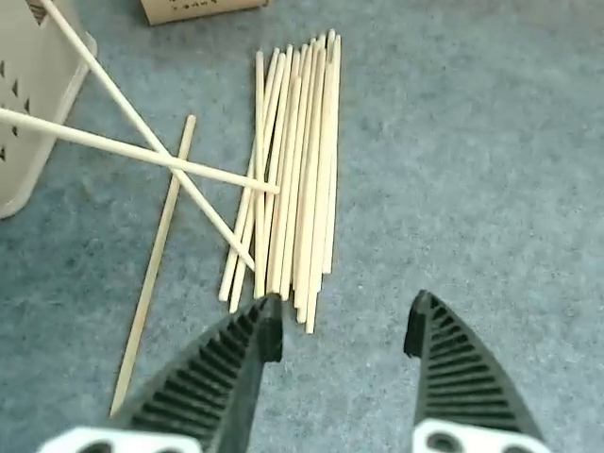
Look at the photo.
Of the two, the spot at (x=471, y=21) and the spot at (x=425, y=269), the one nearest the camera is the spot at (x=425, y=269).
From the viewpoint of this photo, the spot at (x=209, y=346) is 0.102 m away.
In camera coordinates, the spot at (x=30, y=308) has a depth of 0.231 m.
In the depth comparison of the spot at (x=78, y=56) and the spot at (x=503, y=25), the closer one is the spot at (x=78, y=56).
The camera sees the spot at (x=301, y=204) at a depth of 0.270 m.
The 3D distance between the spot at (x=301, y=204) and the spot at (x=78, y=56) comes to 0.179 m.
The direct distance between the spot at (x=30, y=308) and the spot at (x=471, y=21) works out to 0.391 m.
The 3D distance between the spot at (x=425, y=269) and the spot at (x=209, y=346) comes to 0.208 m.
